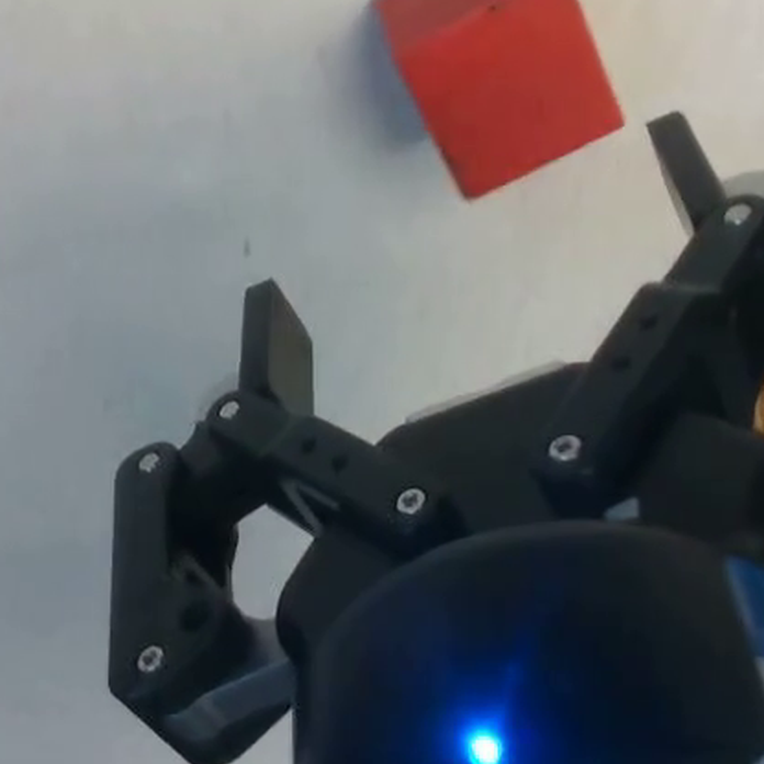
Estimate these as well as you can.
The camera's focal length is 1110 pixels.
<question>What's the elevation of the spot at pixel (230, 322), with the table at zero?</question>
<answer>approximately 0.0cm</answer>
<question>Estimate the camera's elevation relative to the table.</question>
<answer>approximately 33.6cm</answer>
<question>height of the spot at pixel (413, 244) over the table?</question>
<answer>approximately 0.0cm</answer>
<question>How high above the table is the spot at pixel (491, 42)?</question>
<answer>approximately 5.0cm</answer>
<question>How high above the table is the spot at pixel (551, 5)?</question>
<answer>approximately 5.0cm</answer>
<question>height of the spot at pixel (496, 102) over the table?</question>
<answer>approximately 5.0cm</answer>
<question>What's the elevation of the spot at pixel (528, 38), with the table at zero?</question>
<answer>approximately 5.0cm</answer>
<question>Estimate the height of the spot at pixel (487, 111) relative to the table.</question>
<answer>approximately 4.9cm</answer>
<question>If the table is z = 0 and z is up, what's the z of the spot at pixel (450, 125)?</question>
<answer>approximately 4.9cm</answer>
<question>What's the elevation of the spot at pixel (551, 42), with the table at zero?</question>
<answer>approximately 5.0cm</answer>
